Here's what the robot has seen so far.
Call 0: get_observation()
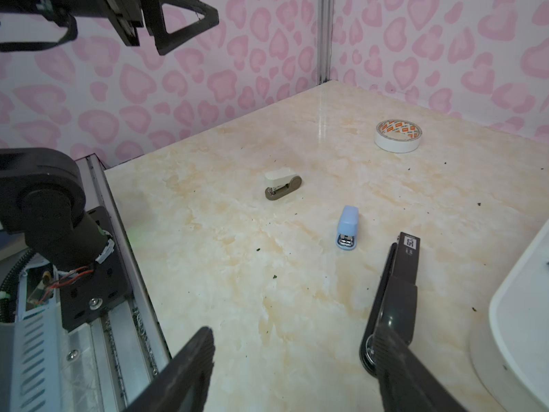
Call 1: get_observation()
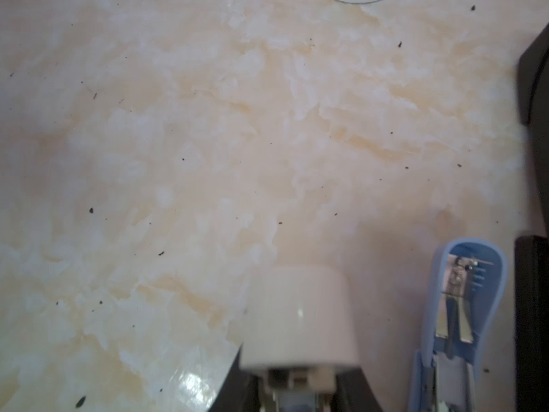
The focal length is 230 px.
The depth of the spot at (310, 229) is 14.5 cm.
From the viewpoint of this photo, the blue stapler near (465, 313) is 10.3 cm away.
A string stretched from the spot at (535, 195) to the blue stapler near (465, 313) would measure 9.3 cm.
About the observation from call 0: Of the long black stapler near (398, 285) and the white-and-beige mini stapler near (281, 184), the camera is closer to the long black stapler.
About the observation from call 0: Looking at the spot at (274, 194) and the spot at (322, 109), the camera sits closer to the spot at (274, 194).
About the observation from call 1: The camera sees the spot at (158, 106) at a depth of 19.5 cm.
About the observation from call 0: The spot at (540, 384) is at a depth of 18.6 cm.
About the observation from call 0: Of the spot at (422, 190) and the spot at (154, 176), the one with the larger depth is the spot at (154, 176).
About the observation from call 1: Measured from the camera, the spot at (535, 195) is 12.9 cm away.
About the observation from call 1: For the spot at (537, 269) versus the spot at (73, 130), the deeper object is the spot at (73, 130).
